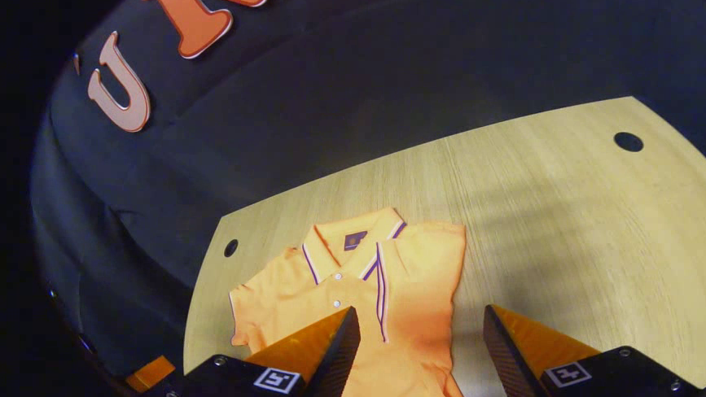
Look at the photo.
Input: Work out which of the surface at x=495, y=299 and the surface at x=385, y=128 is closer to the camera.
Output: the surface at x=495, y=299
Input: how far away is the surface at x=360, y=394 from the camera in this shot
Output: 8.4 inches
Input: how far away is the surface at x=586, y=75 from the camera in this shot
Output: 10.3 inches
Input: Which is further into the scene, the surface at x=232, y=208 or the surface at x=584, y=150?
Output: the surface at x=232, y=208
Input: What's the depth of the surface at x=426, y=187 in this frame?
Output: 15.1 inches
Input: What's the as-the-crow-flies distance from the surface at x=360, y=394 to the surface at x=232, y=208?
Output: 24.0 inches
